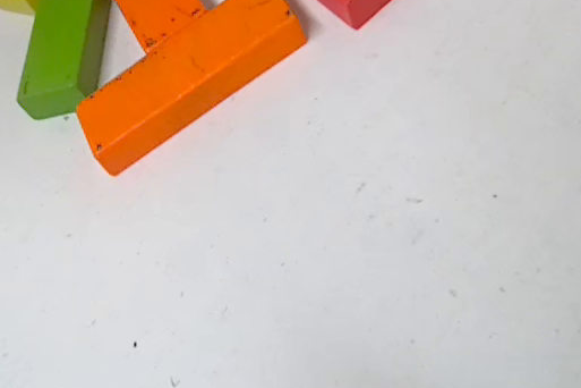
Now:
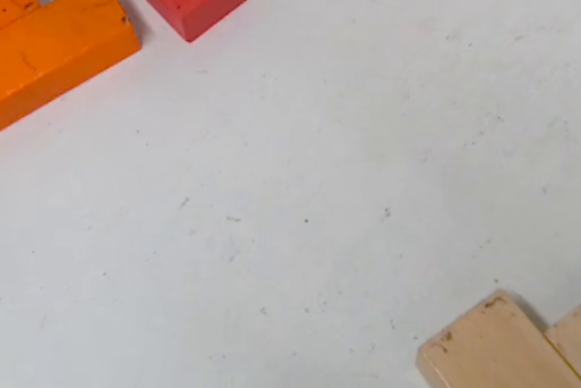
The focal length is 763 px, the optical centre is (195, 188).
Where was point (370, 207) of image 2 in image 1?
[570, 176]
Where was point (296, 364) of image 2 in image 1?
[494, 347]
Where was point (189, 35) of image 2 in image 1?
[356, 22]
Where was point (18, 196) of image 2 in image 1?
[194, 195]
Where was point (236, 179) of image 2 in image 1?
[415, 160]
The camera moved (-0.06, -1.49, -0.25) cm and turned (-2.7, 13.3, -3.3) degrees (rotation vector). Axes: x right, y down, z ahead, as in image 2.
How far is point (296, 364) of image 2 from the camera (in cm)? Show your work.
Same point in image 1: (494, 347)
Lens distortion: small, but non-square pixels can throw off triangulation
Depth ≈ 22.5 cm
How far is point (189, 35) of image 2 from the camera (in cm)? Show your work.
Same point in image 1: (356, 22)
Lens distortion: small, but non-square pixels can throw off triangulation
Depth ≈ 28.4 cm
